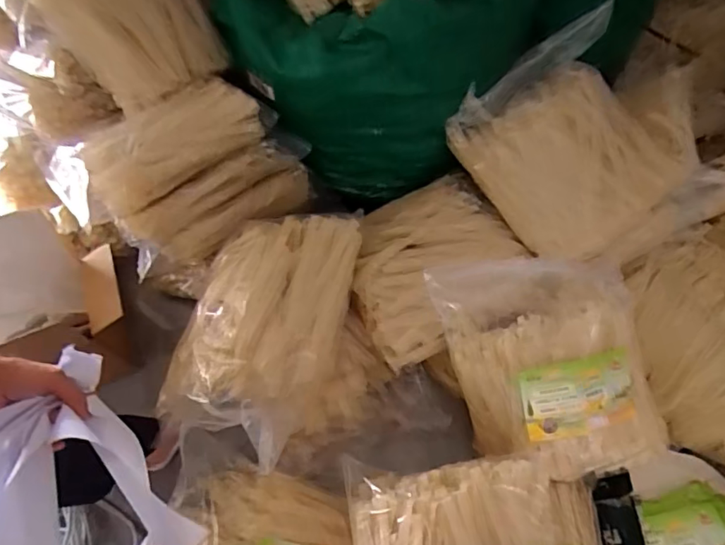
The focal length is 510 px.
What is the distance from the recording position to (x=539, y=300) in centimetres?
94.7

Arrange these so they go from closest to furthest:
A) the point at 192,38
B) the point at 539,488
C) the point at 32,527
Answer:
the point at 32,527 → the point at 539,488 → the point at 192,38

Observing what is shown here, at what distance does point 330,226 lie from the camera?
1.010m

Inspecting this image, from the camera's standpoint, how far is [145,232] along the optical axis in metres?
1.060

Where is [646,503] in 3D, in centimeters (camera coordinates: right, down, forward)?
(55.9, 45.5, 100.4)

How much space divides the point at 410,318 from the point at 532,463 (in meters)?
0.332

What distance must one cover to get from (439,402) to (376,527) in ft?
1.023

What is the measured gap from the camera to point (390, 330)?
0.998 meters

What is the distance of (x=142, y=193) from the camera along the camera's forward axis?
3.268ft

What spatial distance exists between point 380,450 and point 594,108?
81.5 centimetres

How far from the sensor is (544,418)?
2.996 feet

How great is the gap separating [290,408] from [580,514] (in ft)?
1.905

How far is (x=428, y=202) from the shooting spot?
41.48 inches

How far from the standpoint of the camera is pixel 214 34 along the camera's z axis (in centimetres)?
107.6

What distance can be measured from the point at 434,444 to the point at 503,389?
0.781 feet

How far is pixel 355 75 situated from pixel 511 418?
2.253 ft

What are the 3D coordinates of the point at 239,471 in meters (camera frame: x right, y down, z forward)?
(-0.242, 0.392, 1.002)

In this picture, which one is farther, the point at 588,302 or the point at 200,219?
the point at 200,219

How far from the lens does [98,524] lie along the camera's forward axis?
1.062 metres

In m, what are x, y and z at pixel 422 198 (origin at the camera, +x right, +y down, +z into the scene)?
(0.125, -0.156, 1.069)

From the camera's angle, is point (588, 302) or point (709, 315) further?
point (709, 315)

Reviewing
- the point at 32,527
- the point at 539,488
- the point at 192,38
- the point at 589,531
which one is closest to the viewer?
the point at 32,527
